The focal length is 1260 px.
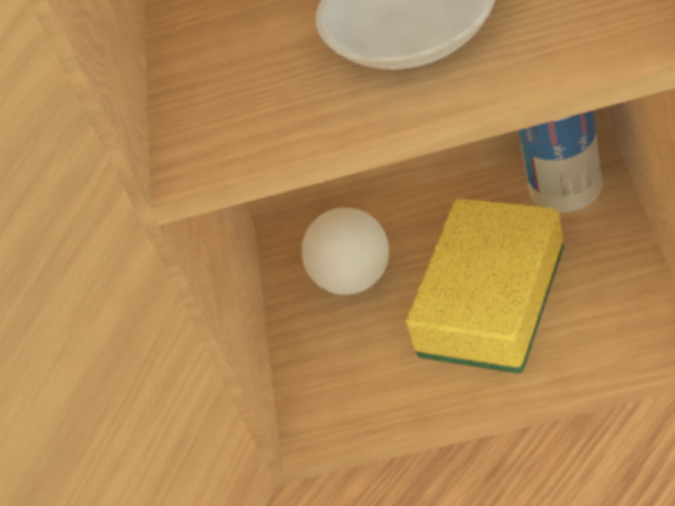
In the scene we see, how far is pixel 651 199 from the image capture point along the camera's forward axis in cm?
78.9

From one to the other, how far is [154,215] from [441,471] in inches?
10.15

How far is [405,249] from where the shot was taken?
0.849 m

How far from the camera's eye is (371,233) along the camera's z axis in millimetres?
802

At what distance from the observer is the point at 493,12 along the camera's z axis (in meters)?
0.620

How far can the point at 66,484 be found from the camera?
0.561 m

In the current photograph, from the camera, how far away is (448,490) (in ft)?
2.403

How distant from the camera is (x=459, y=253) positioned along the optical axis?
0.787m

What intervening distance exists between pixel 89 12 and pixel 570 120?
334mm

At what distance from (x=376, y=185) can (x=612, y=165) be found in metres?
0.160

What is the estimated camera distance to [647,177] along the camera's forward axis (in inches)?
30.76

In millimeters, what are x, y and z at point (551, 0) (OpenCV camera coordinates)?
(103, -122, 616)

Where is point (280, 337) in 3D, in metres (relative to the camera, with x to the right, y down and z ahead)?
(-0.038, 0.055, 0.824)

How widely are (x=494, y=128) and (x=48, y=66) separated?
20.2 cm

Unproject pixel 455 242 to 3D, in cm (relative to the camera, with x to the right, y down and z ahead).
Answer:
(7.4, -0.7, 79.4)

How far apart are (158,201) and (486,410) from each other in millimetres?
264

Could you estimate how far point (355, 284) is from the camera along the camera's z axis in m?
0.805
